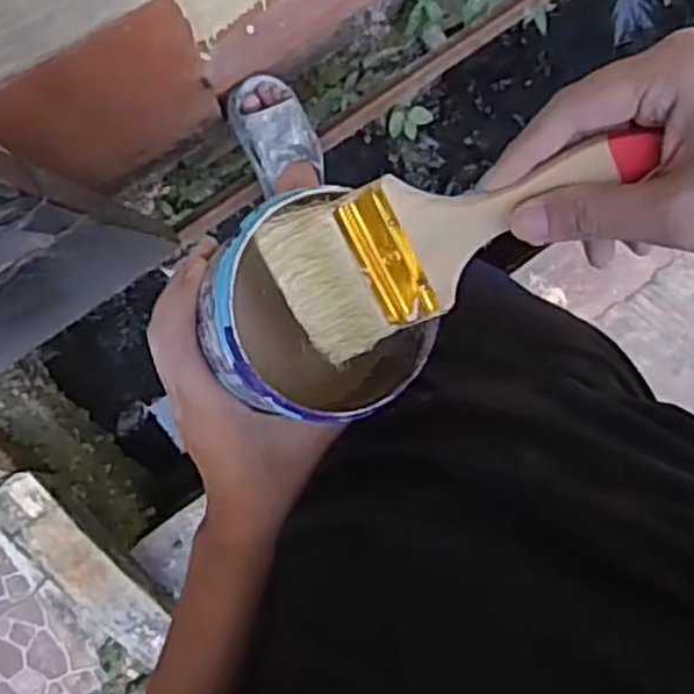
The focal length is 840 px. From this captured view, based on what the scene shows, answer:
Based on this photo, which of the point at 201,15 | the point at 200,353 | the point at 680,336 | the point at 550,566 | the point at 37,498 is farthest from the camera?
the point at 680,336

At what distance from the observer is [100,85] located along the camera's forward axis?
2.853 feet

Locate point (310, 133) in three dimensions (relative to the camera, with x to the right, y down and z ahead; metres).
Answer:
(-0.057, -0.336, 1.313)

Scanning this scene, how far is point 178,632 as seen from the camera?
0.484 m

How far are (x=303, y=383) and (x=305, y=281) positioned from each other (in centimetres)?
7.1

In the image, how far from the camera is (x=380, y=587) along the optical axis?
0.339 m

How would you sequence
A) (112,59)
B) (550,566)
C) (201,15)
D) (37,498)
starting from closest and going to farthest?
(550,566), (112,59), (201,15), (37,498)

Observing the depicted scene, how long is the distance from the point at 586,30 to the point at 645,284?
629mm

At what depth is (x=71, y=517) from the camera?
53.13 inches

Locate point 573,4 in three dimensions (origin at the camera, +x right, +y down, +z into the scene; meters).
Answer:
(0.461, -0.697, 1.700)

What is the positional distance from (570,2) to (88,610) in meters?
1.469

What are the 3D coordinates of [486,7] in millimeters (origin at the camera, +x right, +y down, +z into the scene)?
(238, -580, 1428)

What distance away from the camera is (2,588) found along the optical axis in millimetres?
1412

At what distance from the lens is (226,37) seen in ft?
3.405

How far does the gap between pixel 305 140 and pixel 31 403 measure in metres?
0.641

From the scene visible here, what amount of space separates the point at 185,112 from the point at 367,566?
36.68 inches

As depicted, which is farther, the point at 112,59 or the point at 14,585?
the point at 14,585

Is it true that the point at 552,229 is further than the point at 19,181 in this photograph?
No

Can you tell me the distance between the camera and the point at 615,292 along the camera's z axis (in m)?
1.476

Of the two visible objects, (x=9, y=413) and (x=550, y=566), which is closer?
(x=550, y=566)

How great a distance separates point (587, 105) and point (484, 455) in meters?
0.164

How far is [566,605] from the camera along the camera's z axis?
0.283 metres

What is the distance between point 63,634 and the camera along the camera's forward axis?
1.432m
